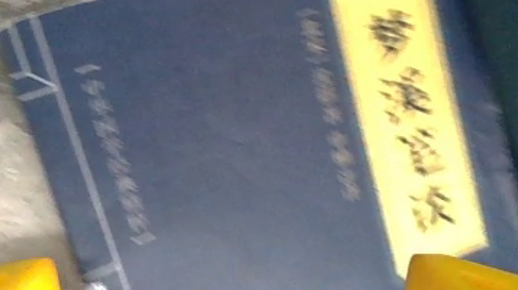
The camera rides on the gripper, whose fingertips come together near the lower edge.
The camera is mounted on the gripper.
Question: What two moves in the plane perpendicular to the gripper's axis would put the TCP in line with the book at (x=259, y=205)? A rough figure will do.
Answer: right: 1 cm / down: 3 cm

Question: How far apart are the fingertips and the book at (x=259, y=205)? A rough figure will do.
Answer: about 6 cm

